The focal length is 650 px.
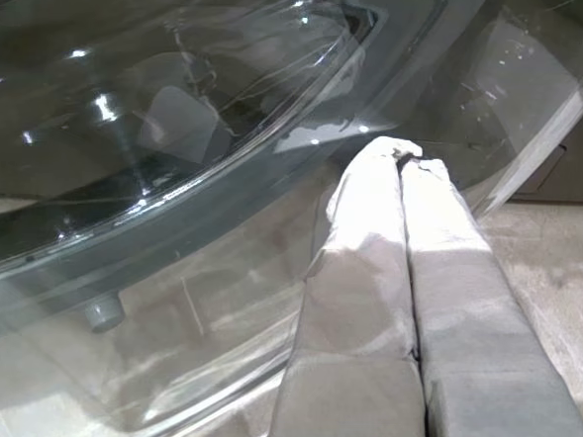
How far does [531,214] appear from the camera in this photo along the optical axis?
2.427ft

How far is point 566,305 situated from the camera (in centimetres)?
69.5

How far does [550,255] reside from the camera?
2.359 ft

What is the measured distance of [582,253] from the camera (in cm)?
72.0

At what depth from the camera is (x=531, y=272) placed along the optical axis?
71.0 cm
